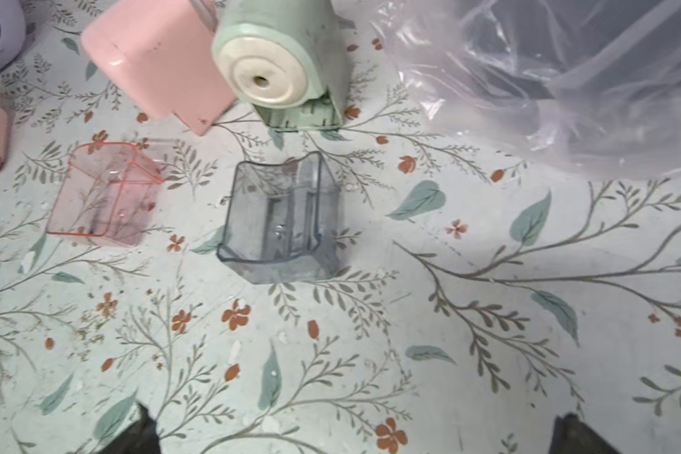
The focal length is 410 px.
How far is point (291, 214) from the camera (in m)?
0.257
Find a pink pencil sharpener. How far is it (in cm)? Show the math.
Position in the image: (149, 43)
Opposite edges: (129, 95), (215, 10)
Span in pixels = √((215 − 129)² + (95 − 10)²) = 121 px
True span ≈ 7.4 cm
Distance from the camera = focal length × true span / span in pixels = 410 × 7.4 / 121 = 25.1 cm
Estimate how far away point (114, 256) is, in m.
0.278
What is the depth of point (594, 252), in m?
0.206
